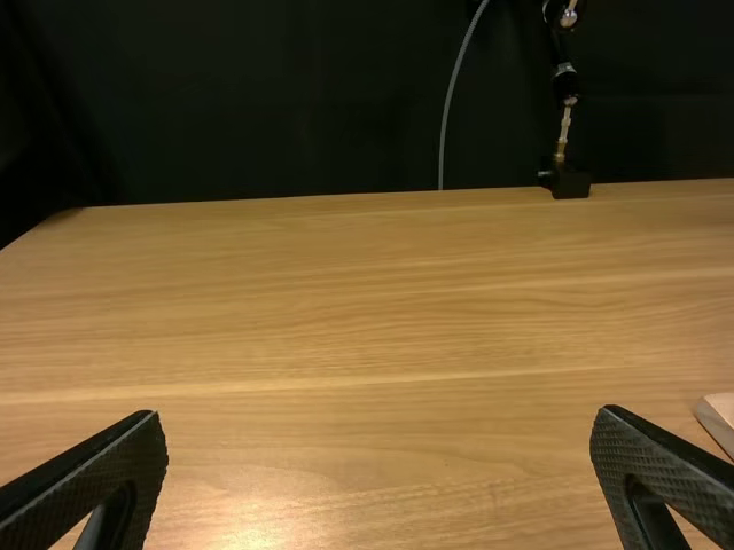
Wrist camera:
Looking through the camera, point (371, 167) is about 69 cm away.
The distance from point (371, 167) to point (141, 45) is 35 cm.
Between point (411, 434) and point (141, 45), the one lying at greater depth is point (141, 45).
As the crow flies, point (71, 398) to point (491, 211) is 46 cm.
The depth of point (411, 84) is 63 cm.
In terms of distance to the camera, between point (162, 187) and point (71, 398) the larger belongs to point (162, 187).
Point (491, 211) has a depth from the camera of 55 cm.
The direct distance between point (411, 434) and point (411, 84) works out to 52 cm.
